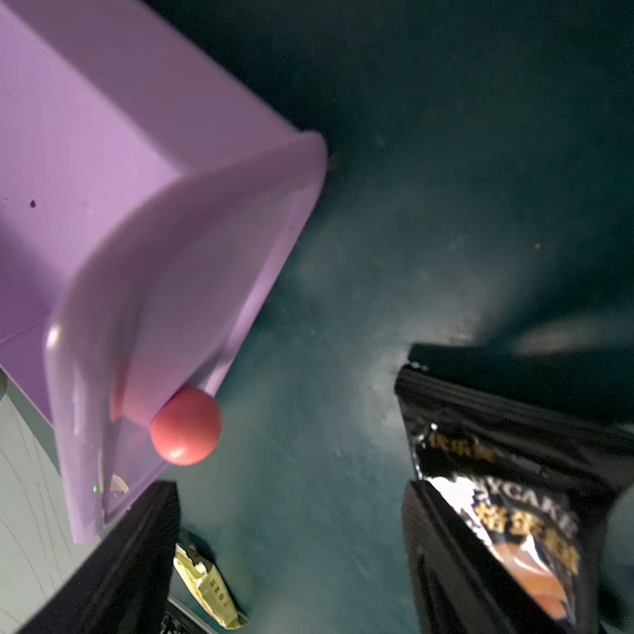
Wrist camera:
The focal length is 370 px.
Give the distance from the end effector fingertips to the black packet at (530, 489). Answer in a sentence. The distance from the fingertips to the black packet at (530, 489) is 0.060 m.
